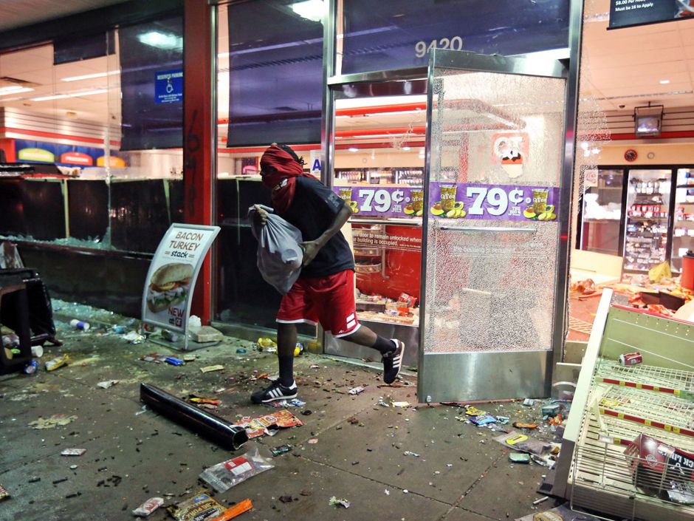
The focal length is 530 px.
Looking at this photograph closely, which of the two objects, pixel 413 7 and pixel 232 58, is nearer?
pixel 413 7

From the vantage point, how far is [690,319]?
389 cm

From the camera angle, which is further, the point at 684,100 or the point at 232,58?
the point at 684,100

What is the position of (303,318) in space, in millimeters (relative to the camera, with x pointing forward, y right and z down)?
(3844, -311, 414)

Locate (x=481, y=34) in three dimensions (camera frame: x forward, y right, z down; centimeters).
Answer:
(412, 104, -174)

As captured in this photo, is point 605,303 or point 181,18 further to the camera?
point 181,18

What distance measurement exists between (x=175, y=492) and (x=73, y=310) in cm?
497

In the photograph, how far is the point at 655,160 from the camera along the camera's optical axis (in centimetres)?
1146

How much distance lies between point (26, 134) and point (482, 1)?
51.0 feet

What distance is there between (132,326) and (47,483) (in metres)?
3.47

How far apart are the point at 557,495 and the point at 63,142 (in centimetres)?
1810

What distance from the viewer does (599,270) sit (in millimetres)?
9883

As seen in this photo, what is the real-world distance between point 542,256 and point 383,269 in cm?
163

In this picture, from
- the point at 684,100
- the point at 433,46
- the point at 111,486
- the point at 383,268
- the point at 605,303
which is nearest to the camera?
the point at 111,486

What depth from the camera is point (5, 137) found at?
15297 millimetres

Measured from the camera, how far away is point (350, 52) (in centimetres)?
470

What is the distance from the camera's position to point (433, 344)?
3770mm

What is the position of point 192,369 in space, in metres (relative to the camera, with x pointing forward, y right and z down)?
(4.53, -1.31, 0.92)

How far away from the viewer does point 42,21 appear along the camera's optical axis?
23.3 ft

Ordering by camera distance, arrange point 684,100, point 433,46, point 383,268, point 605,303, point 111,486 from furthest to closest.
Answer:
point 684,100 > point 383,268 > point 433,46 > point 605,303 > point 111,486

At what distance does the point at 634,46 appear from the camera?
7.07m

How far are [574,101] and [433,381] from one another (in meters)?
2.20

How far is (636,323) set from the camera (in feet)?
10.7
